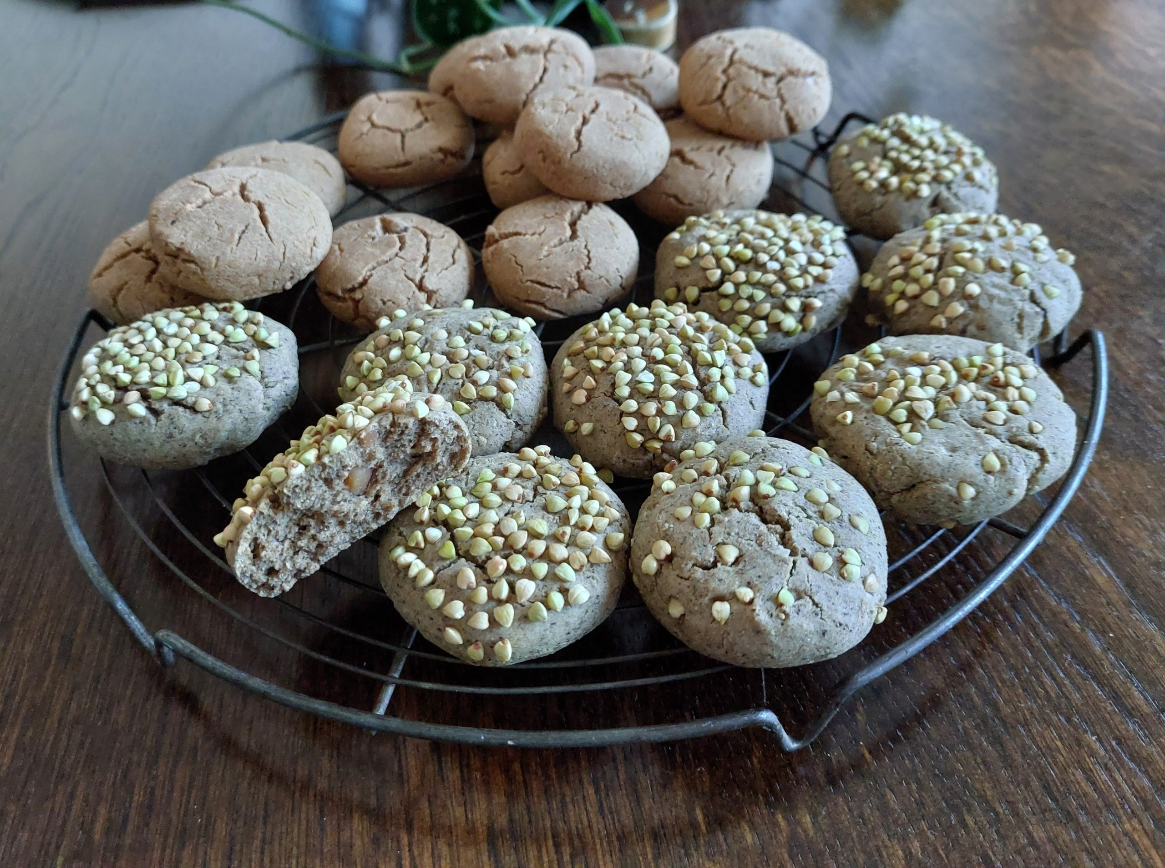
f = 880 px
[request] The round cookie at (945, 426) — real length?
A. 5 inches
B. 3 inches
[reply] B
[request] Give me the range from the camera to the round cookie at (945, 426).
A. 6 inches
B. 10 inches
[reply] B
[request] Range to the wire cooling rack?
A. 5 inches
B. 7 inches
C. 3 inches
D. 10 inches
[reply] D
